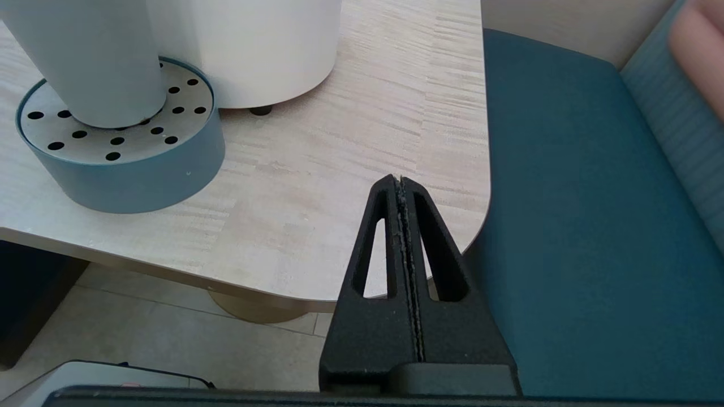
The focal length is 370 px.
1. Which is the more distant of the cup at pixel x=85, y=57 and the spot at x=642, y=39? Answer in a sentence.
I'd go with the spot at x=642, y=39.
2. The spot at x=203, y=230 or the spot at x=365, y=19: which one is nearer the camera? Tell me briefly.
Looks like the spot at x=203, y=230.
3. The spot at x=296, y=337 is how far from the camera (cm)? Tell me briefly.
Approximately 98.2 centimetres.
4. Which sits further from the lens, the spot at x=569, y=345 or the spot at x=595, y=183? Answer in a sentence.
It's the spot at x=595, y=183.
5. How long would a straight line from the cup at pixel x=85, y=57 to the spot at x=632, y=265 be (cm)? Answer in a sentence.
That's roughly 87.9 centimetres.
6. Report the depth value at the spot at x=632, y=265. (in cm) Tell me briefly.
Depth: 71.4 centimetres.
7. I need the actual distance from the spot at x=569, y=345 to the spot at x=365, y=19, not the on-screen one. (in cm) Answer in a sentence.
The distance is about 59.3 centimetres.
